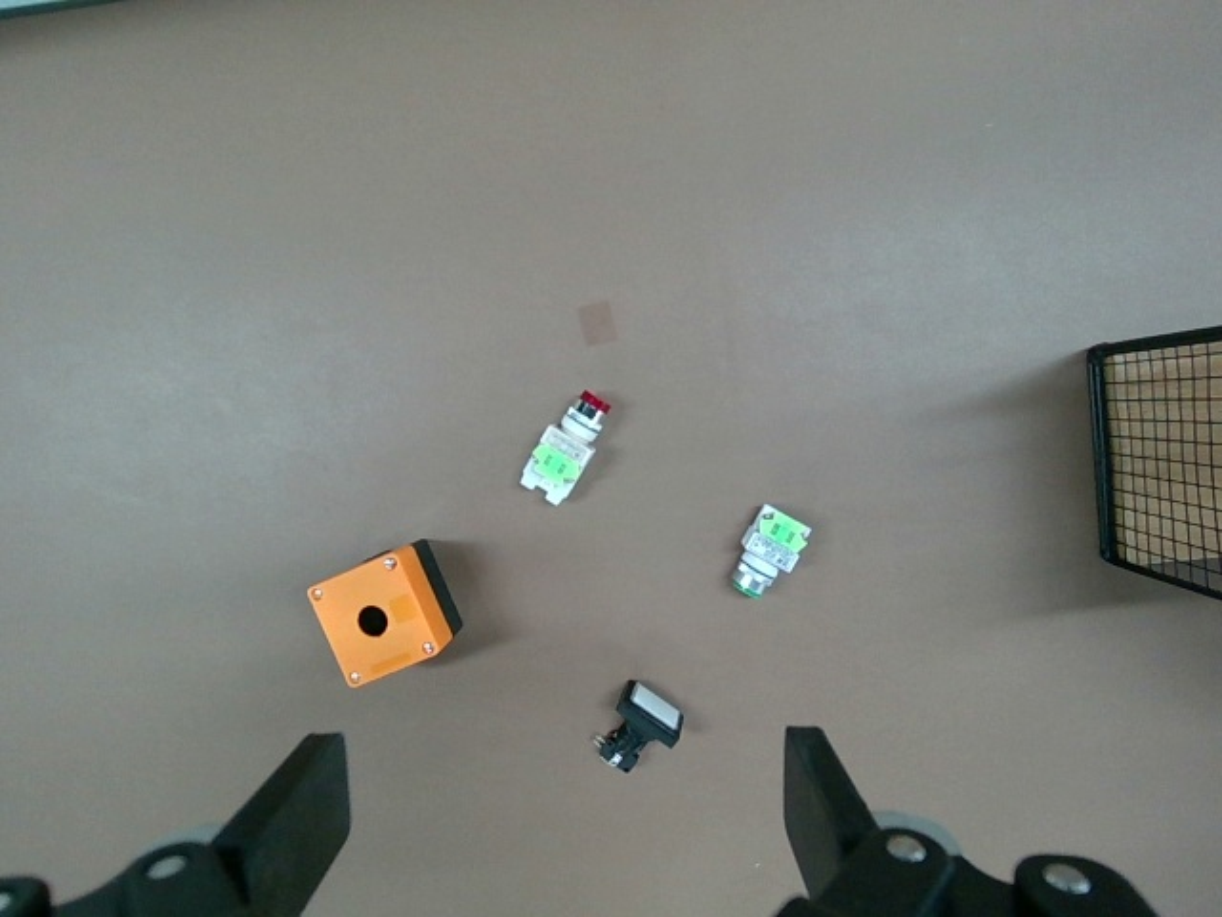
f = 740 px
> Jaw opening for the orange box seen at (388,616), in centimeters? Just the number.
9.1
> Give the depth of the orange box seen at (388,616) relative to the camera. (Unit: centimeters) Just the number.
50.5
